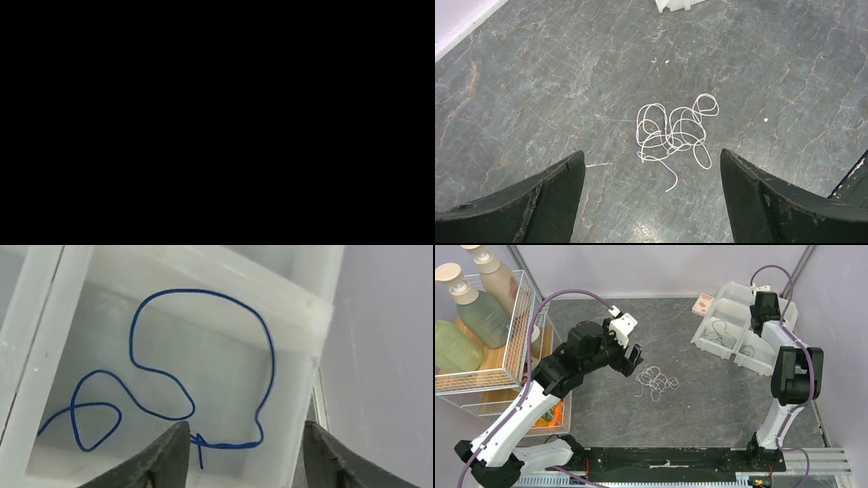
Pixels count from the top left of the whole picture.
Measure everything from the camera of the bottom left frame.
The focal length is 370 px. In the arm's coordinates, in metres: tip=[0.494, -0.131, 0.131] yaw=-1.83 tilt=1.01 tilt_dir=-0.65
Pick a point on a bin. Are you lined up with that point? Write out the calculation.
Bin: pixel (317, 321)
Spot straight below the gripper: (160, 418)
Offset right in the picture ~ 0.069 m
Offset up in the picture ~ 0.057 m
Picture right, in the arm's axes = (cos(yaw), sin(yaw)) = (cos(-1.83), sin(-1.83)) = (-0.256, -0.967)
Picture up, in the arm's axes = (-sin(yaw), cos(yaw)) = (0.967, -0.256)
Move = offset right * picture right + offset up * picture up = 0.069 * (-0.256, -0.967) + 0.057 * (0.967, -0.256) = (0.037, -0.081) m
Target = tip + move = (0.494, -0.131) + (0.037, -0.081) = (0.531, -0.212) m
Length of the move = sqrt(0.037**2 + (-0.081)**2) = 0.089 m
Lined up (within 0.02 m)? 0.089 >= 0.02, so no
